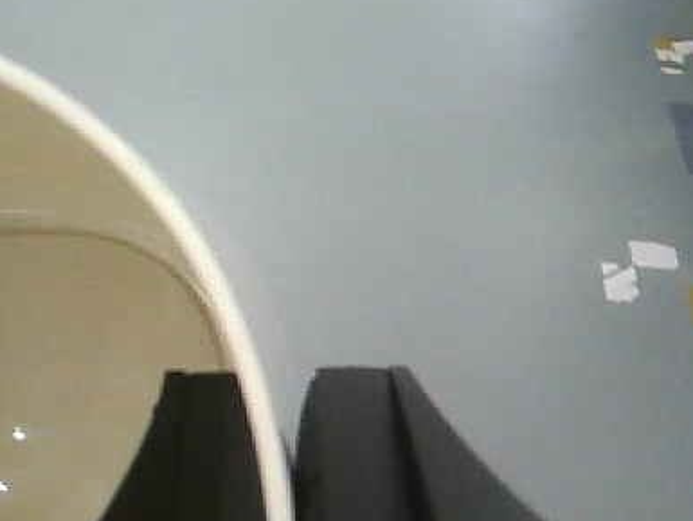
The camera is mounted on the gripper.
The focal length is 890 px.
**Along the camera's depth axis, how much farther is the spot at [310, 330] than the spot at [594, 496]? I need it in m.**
0.24

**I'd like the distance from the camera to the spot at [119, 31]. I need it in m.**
1.62

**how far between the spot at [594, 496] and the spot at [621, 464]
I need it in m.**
0.06

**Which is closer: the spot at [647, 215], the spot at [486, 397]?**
spot at [486, 397]

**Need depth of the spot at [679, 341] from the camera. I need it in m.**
1.38

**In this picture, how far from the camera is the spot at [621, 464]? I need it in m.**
1.21

